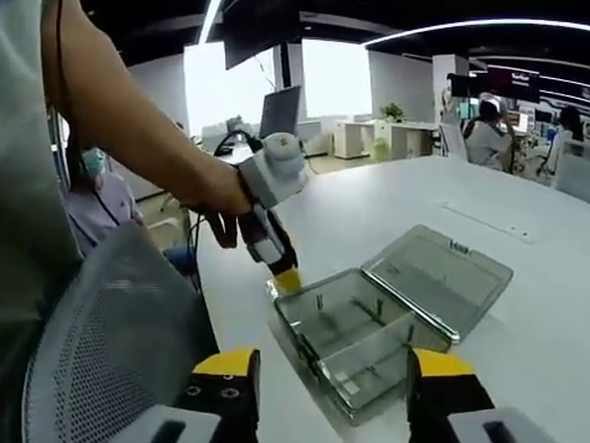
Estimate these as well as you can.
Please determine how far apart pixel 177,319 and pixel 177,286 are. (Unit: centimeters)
Approximately 6.0 centimetres.
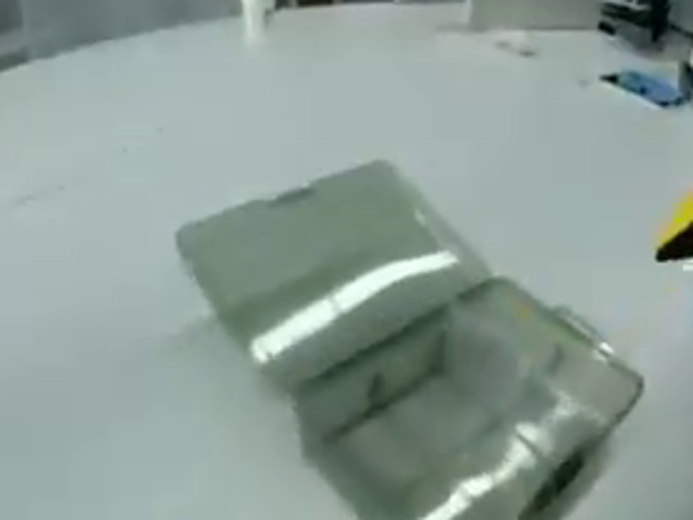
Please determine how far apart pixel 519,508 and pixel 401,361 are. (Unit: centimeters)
Approximately 10.5 centimetres.
